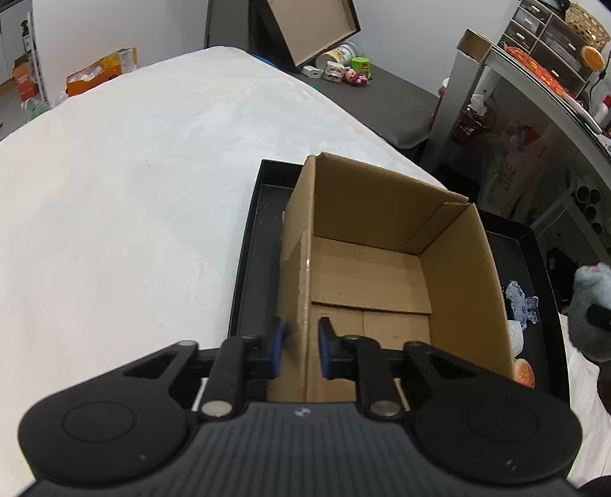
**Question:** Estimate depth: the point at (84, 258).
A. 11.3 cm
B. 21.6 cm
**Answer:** B. 21.6 cm

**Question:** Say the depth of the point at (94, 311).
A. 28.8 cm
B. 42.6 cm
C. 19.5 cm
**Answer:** C. 19.5 cm

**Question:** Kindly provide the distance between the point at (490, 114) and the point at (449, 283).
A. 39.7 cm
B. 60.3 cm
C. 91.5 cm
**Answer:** B. 60.3 cm

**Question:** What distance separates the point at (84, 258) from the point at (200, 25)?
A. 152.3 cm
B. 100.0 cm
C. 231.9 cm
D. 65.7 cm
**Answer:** A. 152.3 cm

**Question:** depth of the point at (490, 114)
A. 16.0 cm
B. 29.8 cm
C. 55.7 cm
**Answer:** C. 55.7 cm

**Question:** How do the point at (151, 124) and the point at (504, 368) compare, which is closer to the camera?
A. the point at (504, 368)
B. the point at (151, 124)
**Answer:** A. the point at (504, 368)

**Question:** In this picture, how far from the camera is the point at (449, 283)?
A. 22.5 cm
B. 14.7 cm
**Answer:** A. 22.5 cm

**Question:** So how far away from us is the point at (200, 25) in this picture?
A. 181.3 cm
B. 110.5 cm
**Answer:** B. 110.5 cm

